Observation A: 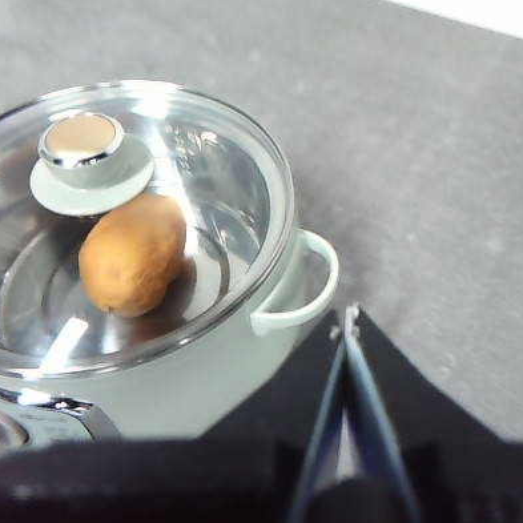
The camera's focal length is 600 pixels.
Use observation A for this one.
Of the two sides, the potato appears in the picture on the left.
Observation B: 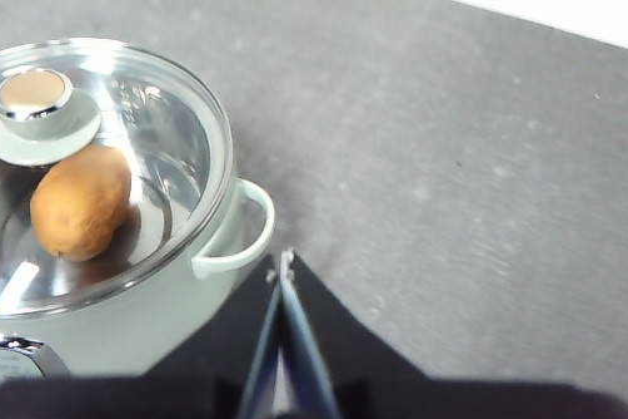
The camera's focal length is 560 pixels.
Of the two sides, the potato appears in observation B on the left.
